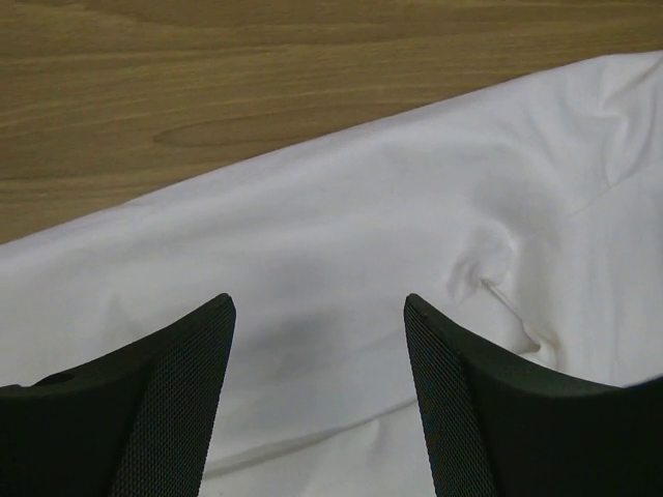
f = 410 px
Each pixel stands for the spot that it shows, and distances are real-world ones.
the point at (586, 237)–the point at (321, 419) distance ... 17.9 centimetres
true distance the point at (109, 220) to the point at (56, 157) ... 3.7 centimetres
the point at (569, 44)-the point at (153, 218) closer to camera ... The point at (153, 218)
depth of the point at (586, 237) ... 23.0 centimetres
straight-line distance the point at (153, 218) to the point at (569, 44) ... 25.3 centimetres
